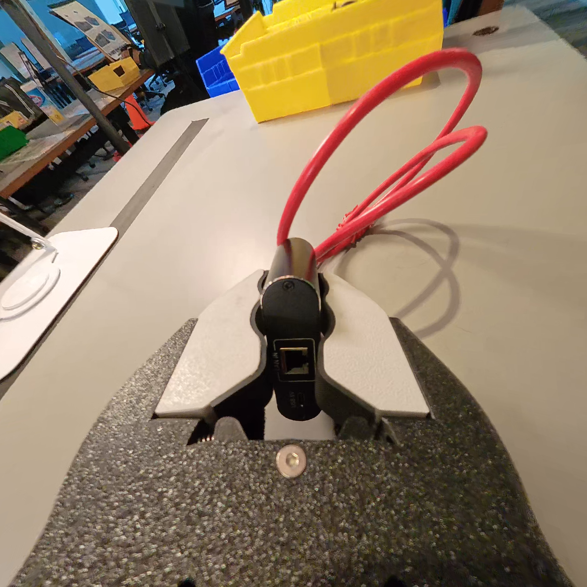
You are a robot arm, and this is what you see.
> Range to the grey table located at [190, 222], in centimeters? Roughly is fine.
~32cm.
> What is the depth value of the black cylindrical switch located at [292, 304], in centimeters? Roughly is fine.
~9cm.
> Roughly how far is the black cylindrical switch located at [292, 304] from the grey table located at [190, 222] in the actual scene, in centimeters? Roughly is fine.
~28cm.
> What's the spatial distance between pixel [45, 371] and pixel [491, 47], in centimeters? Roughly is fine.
~69cm.
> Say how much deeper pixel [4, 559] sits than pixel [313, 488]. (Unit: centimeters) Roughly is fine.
~11cm.
